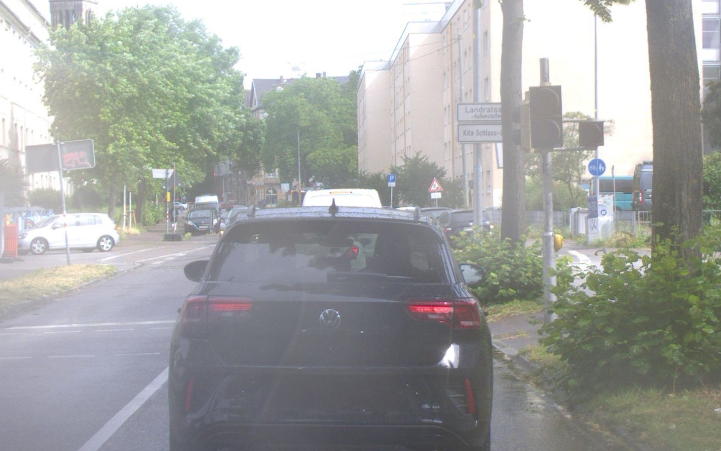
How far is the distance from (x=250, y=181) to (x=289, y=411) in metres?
1.23

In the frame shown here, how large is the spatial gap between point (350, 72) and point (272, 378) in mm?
22229

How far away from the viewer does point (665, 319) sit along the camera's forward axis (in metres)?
13.1

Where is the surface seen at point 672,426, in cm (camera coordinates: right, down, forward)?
(207, 133, 1129)

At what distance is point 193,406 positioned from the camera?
343 inches

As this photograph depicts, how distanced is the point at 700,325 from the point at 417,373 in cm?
480

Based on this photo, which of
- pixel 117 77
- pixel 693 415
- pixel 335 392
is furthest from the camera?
pixel 117 77

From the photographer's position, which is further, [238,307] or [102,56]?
[102,56]

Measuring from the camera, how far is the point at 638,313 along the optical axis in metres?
13.5

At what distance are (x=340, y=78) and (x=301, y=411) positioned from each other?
73.3 ft

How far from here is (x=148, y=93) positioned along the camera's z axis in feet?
258

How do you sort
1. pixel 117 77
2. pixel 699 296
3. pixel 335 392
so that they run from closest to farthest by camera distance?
pixel 335 392, pixel 699 296, pixel 117 77

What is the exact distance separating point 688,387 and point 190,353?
5.34 metres

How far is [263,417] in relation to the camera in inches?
340

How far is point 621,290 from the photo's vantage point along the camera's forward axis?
13599mm

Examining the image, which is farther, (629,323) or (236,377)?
(629,323)

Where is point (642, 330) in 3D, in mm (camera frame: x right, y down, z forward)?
(2158, 797, 13016)

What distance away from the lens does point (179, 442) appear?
8.65 metres

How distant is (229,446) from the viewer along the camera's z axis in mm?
8591

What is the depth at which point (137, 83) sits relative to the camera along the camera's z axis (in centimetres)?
7893

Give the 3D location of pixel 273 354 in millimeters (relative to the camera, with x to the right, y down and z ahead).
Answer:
(-447, 658, 8710)

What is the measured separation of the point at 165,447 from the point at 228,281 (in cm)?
90

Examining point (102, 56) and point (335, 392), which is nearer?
point (335, 392)
